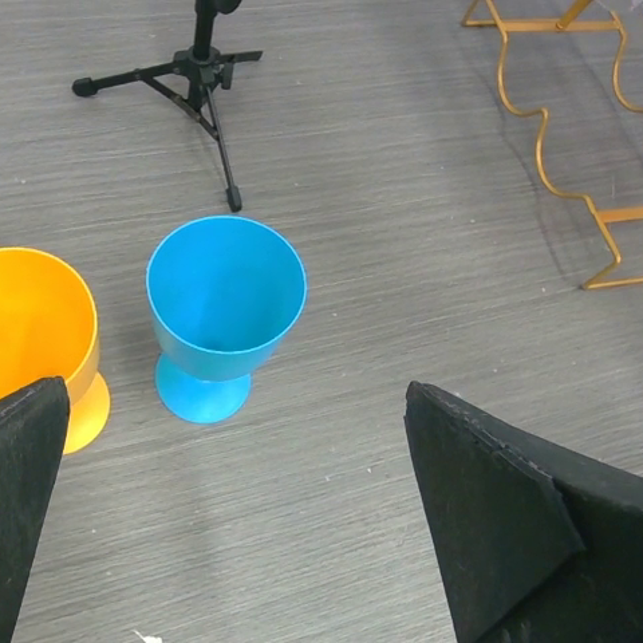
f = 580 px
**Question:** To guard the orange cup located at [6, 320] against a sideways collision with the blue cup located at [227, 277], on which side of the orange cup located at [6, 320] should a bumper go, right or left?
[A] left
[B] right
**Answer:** [B]

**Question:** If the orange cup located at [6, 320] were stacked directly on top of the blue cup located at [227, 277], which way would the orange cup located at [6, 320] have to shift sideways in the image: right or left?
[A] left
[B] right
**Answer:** [B]

